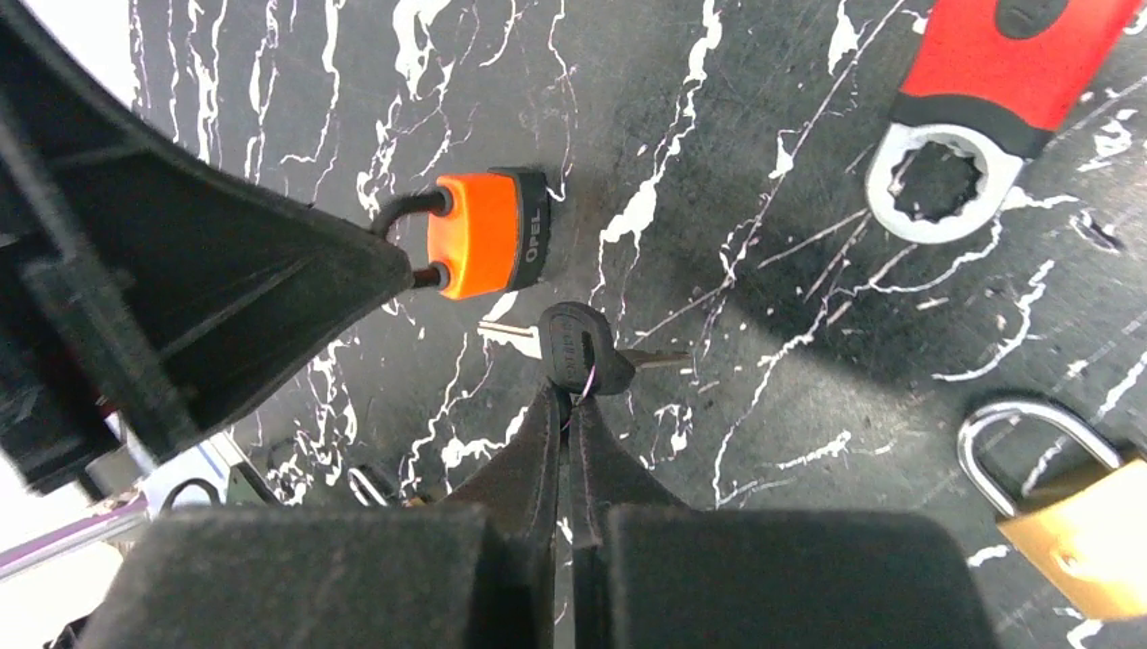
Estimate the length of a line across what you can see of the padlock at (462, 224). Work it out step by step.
Real size ≈ 4.3 cm
Endpoints: (455, 174), (472, 296)
Apparent size = √((472 - 455)² + (296 - 174)²) = 123 px
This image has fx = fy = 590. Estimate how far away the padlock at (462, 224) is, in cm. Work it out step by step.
Depth = focal length × real size / apparent size = 590 × 4.3 / 123 = 20.6 cm
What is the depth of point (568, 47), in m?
0.202
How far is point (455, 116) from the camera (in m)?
0.240
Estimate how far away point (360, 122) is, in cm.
27.4
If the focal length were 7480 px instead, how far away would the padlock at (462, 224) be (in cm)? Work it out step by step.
Depth = focal length × real size / apparent size = 7480 × 4.3 / 123 = 261.5 cm
